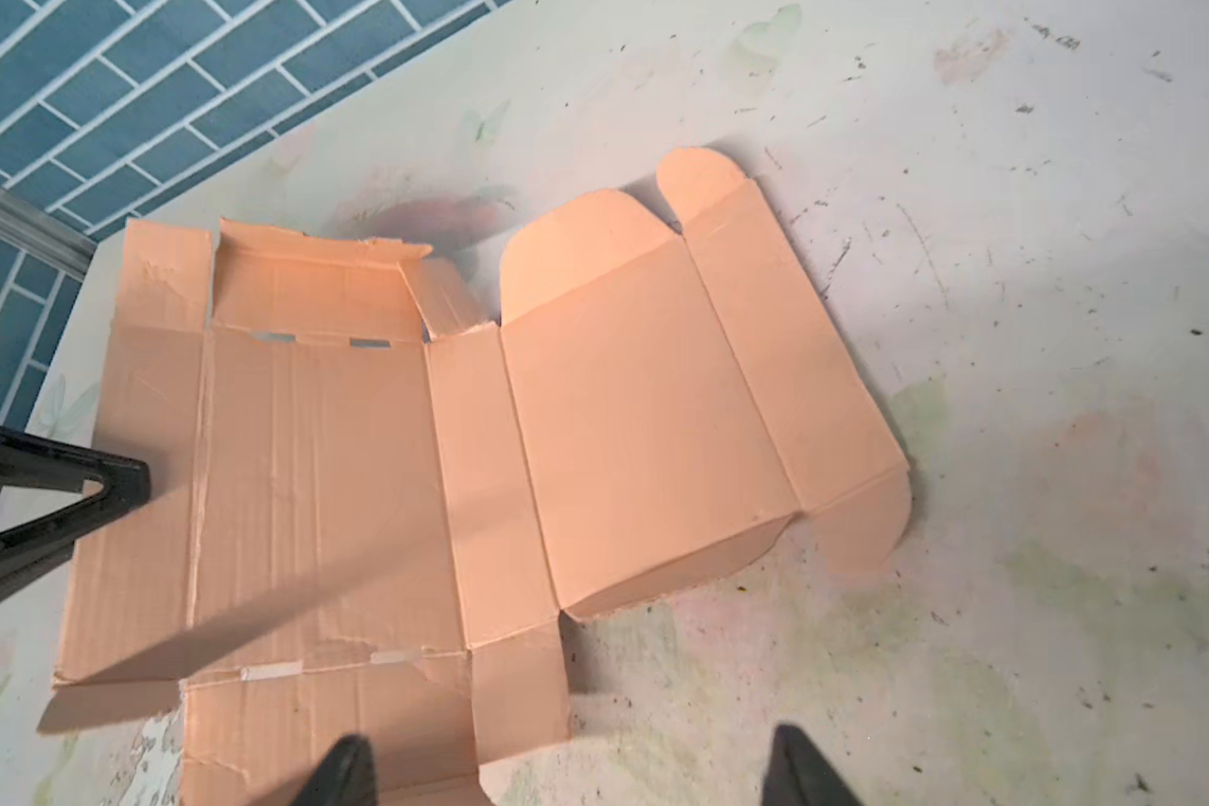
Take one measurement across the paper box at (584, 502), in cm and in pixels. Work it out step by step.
Real size: about 29.9 cm
Edges: (73, 570), (904, 461)
Size in pixels = sqrt((904 - 73)^2 + (570 - 461)^2) = 838 px
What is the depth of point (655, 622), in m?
0.28
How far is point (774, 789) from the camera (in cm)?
8.7
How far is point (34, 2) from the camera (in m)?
0.56
